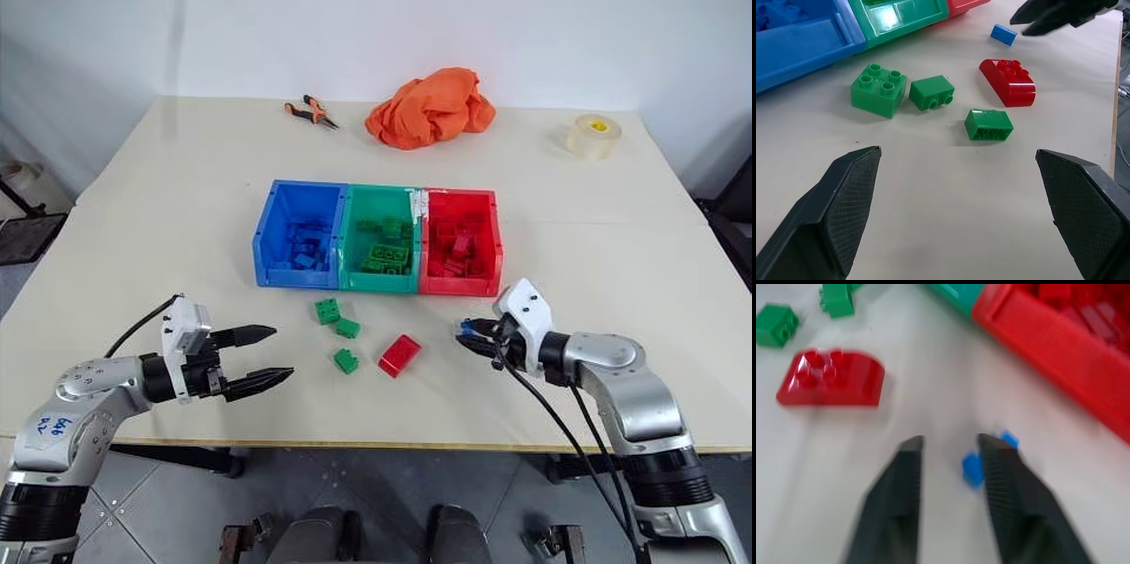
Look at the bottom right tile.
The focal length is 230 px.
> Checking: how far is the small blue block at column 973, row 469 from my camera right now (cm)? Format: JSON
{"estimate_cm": 10.9}
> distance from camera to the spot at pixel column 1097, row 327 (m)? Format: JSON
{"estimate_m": 0.151}
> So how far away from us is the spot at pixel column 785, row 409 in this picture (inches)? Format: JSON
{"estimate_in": 6.2}
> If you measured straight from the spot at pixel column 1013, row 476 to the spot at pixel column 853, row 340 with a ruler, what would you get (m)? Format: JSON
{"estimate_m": 0.174}
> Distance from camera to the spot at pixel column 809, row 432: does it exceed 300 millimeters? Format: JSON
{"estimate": false}
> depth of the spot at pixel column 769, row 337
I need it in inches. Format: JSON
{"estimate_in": 6.6}
